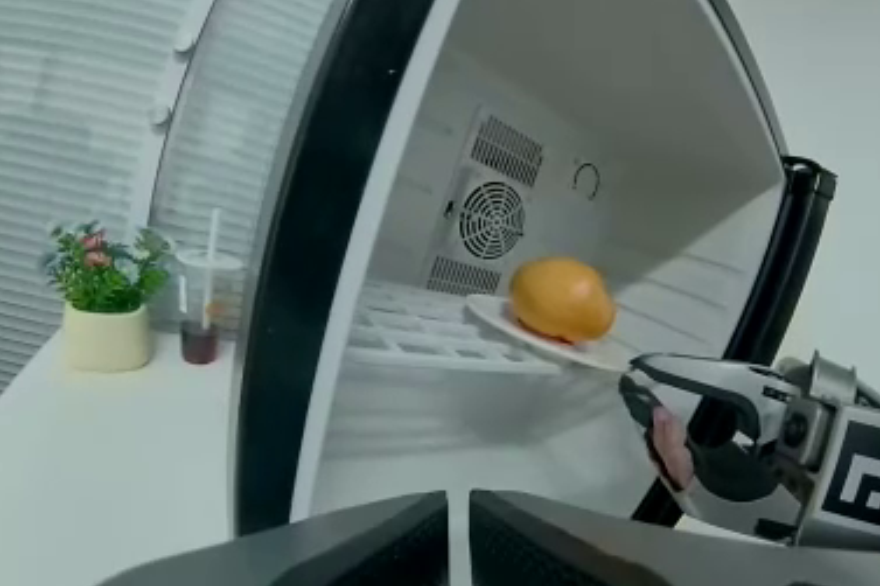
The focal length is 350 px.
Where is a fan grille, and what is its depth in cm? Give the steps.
Location: (491, 222)
Edges: (491, 183), (491, 257)
Span in pixels = 257 − 183 = 74 px
Actual span ≈ 7.9 cm
Depth = focal length × actual span ÷ span in pixels = 350 × 7.9 ÷ 74 = 37.4 cm
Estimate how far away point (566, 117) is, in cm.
35.6
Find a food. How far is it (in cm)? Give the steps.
Location: (556, 297)
Edges: (513, 287), (615, 310)
Span in pixels = √((615 − 513)² + (310 − 287)²) = 105 px
Actual span ≈ 8.2 cm
Depth = focal length × actual span ÷ span in pixels = 350 × 8.2 ÷ 105 = 27.3 cm
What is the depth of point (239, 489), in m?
0.104
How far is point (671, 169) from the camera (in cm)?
36.0
